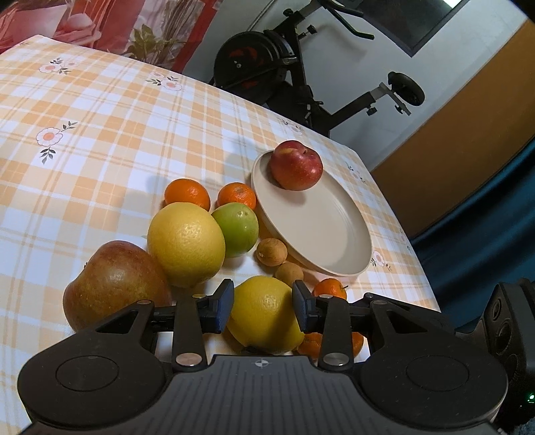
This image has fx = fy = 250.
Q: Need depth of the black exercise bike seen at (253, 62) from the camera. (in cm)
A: About 113.5 cm.
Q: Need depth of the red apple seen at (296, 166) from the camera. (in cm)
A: About 28.6 cm.
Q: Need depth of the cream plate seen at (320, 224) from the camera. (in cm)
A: About 32.6 cm.
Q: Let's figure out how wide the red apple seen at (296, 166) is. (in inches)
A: About 2.6 in.
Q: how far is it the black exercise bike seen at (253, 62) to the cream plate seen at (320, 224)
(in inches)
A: About 47.3 in.
